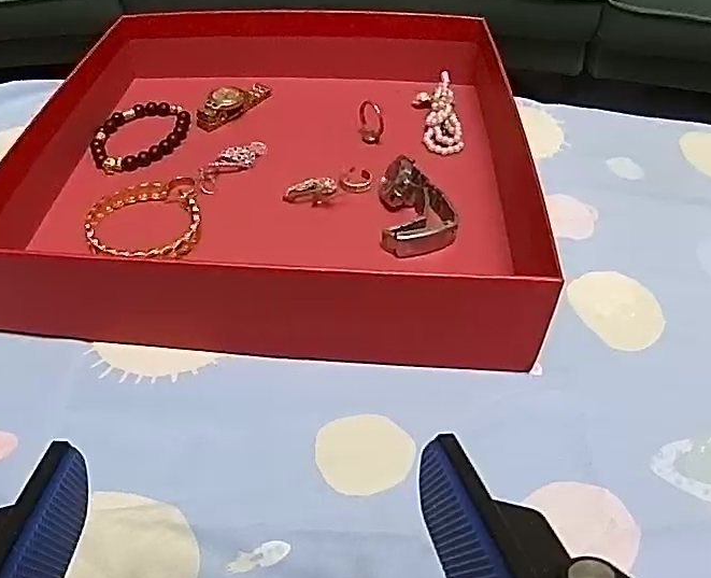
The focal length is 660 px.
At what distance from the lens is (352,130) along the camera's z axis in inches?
14.92

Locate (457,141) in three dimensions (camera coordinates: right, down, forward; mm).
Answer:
(59, -82, 363)

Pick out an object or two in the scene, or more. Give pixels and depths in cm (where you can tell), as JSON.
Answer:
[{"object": "pearl strand", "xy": [440, 122]}, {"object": "red tray", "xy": [250, 301], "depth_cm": 23.6}, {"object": "dark bead bracelet", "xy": [142, 138]}]

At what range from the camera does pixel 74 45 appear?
93.6 centimetres

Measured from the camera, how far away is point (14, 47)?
932 mm

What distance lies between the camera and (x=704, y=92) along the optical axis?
0.92 meters

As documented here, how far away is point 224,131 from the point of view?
1.237 feet

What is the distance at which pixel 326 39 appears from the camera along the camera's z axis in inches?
15.89

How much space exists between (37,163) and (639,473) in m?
0.31

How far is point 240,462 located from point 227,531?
0.03m

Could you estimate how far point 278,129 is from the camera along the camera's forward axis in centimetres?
37.9

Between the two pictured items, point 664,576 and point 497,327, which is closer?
point 664,576

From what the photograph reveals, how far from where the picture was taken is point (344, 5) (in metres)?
0.84

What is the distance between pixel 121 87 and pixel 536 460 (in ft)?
1.11

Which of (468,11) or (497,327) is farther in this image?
(468,11)

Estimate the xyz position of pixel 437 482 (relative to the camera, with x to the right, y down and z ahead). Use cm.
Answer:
(1.5, 3.4, 11.4)

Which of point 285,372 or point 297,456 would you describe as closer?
point 297,456

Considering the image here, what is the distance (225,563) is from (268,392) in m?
0.07
